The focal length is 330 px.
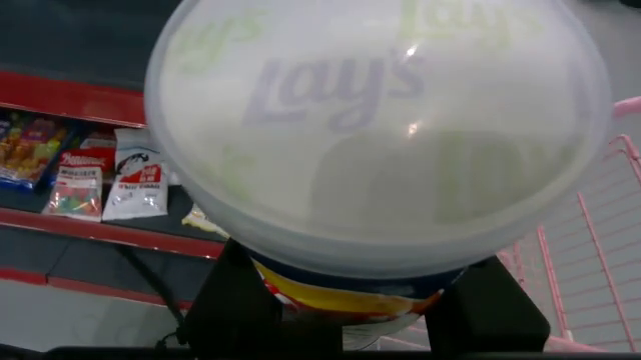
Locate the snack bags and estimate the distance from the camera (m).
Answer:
(135,180), 0.721 m

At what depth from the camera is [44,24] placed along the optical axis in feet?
1.337

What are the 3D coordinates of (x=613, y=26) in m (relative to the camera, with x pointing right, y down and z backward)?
(2.080, -1.081, -2.307)

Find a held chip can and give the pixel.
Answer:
[381,140]

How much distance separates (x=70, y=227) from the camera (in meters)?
0.717

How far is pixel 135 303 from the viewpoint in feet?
3.508

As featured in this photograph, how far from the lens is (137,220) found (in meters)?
0.709

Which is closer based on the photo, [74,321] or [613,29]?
[74,321]

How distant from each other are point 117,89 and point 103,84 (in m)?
0.017

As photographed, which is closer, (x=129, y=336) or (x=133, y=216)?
(x=133, y=216)

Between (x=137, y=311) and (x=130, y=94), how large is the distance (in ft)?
3.131

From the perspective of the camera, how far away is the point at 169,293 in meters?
1.035

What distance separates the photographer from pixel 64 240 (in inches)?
42.51

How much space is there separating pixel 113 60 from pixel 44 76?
2.75 inches

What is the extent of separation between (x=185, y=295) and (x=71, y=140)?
0.551m

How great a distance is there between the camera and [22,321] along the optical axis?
3.392ft

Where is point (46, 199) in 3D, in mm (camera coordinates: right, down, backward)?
(-595, 43, -725)

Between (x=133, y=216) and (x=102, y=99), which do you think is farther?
(x=133, y=216)

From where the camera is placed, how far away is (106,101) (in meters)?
0.356
